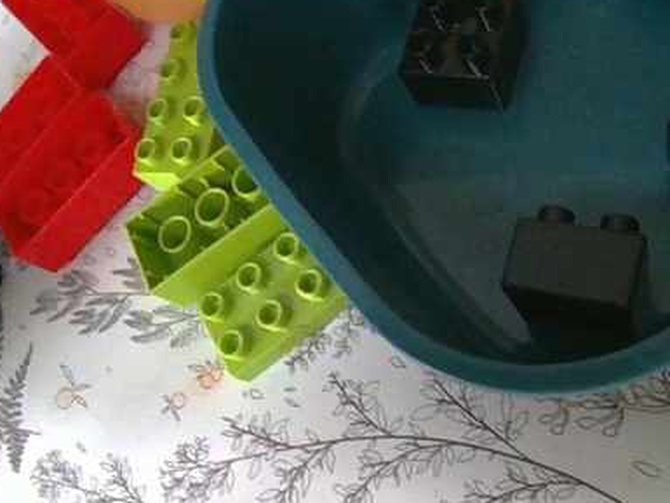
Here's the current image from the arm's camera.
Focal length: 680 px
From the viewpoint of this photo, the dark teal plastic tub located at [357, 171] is 228 millimetres away.
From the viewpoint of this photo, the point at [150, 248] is 240 millimetres away.
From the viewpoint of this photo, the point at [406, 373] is 204 millimetres away.
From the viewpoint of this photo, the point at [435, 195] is 215 millimetres away.
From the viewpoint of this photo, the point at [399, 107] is 231 millimetres away.
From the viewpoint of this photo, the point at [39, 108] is 287 millimetres away.
